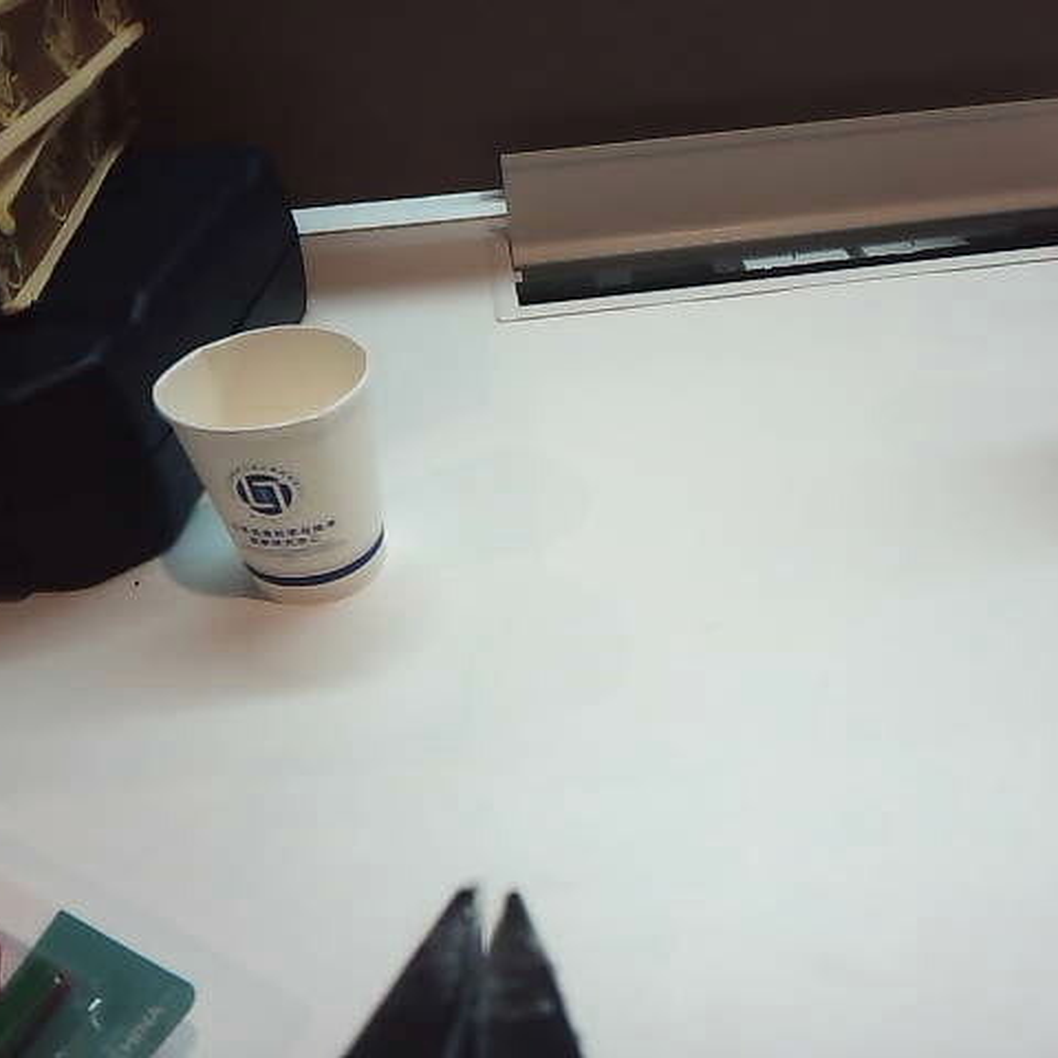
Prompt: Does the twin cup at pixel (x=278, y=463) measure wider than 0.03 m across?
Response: Yes.

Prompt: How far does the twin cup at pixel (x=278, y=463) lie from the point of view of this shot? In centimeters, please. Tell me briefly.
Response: From the lens, the twin cup at pixel (x=278, y=463) is about 33.4 cm away.

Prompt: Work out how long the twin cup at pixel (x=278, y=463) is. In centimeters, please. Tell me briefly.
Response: The actual length of the twin cup at pixel (x=278, y=463) is close to 10.2 cm.

